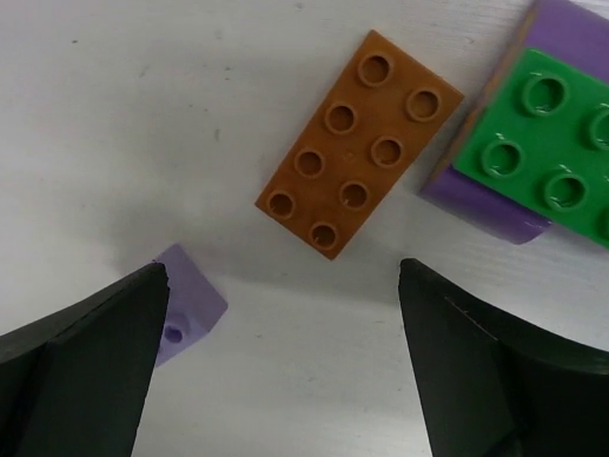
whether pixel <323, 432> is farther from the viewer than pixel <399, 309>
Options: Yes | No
Yes
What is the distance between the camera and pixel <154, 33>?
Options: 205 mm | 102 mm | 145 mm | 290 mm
145 mm
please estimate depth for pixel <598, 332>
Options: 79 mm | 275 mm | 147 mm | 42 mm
147 mm
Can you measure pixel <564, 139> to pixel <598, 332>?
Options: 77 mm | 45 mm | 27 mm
77 mm
